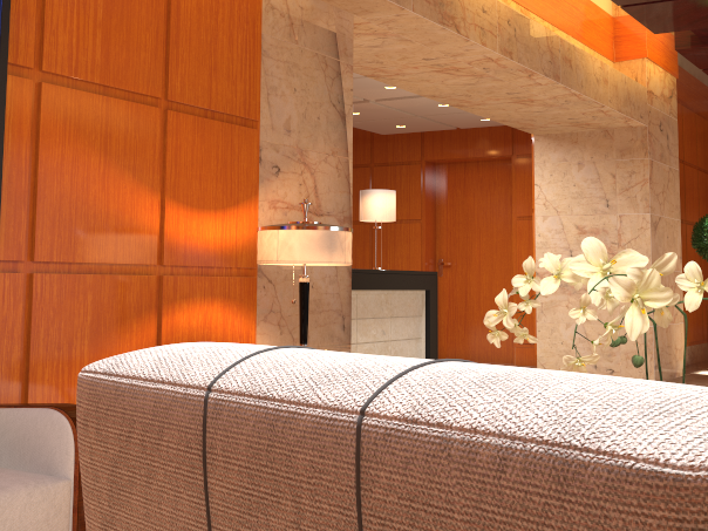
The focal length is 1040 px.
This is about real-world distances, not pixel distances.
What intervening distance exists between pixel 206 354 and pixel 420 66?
7.65 meters

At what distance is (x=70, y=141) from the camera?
4428 millimetres

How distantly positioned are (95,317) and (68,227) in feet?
1.38

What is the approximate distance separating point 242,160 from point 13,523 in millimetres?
2644

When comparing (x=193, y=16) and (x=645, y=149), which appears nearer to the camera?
(x=193, y=16)

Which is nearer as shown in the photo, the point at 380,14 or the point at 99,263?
the point at 99,263

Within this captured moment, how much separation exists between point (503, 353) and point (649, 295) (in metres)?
12.0

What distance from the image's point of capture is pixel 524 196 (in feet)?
43.8

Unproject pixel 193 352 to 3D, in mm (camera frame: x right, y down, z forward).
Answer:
(-111, 59, 725)

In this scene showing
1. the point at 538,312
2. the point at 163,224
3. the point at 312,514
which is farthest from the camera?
the point at 538,312

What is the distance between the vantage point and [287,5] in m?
5.93

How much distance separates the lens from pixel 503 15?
780 centimetres

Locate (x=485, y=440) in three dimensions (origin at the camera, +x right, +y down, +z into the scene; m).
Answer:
(0.06, 0.08, 0.48)

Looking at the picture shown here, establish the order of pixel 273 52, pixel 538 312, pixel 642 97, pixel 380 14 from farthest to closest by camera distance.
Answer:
pixel 538 312, pixel 642 97, pixel 380 14, pixel 273 52

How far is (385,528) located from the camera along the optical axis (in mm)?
527

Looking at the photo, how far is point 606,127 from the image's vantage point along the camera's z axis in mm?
11283

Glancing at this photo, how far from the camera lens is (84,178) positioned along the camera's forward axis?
4.51 meters

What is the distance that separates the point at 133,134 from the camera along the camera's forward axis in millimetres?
4763

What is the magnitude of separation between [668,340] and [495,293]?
109 inches

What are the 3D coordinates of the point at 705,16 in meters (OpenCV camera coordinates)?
(2.97, -2.10, 8.68)

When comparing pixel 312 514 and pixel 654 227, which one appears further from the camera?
pixel 654 227

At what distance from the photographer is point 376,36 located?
7170mm

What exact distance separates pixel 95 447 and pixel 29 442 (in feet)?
9.85
